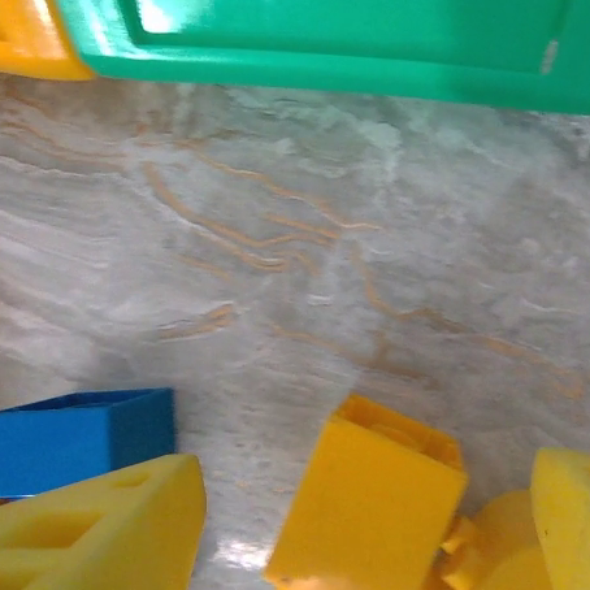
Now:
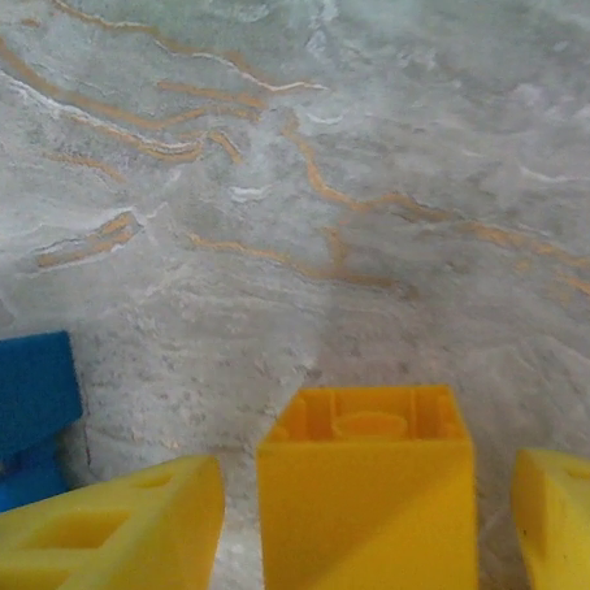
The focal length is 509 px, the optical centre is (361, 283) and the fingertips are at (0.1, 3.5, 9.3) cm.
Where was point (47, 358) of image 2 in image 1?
[155, 407]
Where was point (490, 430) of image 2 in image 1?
[485, 495]
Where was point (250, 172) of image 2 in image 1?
[322, 284]
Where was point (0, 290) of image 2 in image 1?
[128, 352]
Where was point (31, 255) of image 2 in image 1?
[154, 329]
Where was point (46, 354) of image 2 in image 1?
[154, 404]
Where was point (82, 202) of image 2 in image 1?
[197, 293]
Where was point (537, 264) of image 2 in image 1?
[530, 371]
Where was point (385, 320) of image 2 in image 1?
[412, 402]
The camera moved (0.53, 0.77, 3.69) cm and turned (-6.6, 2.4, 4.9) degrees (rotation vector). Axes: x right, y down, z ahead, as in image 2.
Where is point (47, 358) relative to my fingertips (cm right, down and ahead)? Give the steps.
Same point in image 1: (155, 407)
Lens distortion: small
Corrected for the turn = (155, 407) rotated by (6.6, -2.4, -4.9) degrees = (144, 366)
Disparity in x = 144 - 47 = 97 px
Pixels from centre = 144 - 361 = -217 px
Depth = (focal length · move right - pixels from centre · move ahead) / disparity = (509 · 0.53 - (-217) · 3.69) / 97 = (269.77 - (-800.73)) / 97 = 1070.5 / 97 = 11.0 cm
Right of the camera = (x - centre x) · depth / focal length = (47 - 361) · 11.0 / 509 = -6.8 cm
Down from the camera = (y - centre y) · depth / focal length = (358 - 283) · 11.0 / 509 = 1.6 cm
From the fingertips = (right, down, depth) - fingertips = (-6.8, 1.6, 11.0) - (0.1, 3.5, 9.3) = (-6.9, -1.9, 1.7) cm
Between the fingers? no
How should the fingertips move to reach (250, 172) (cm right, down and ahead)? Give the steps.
Same point in image 1: (322, 284)
Lens distortion: small
Corrected for the turn = (322, 284) rotated by (6.6, -2.4, -4.9) degrees = (298, 229)
Disparity in y = 229 - 172 = 57 px
Pixels from centre = 229 - 283 = -54 px
Depth = (focal length · move down - pixels from centre · move ahead) / disparity = (509 · 0.77 - (-54) · 3.69) / 57 = (391.93 - (-199.26)) / 57 = 591.19 / 57 = 10.4 cm
Right of the camera = (x - centre x) · depth / focal length = (250 - 361) · 10.4 / 509 = -2.3 cm
Down from the camera = (y - centre y) · depth / focal length = (172 - 283) · 10.4 / 509 = -2.3 cm
From the fingertips = (right, down, depth) - fingertips = (-2.3, -2.3, 10.4) - (0.1, 3.5, 9.3) = (-2.4, -5.8, 1.1) cm
Between the fingers? no
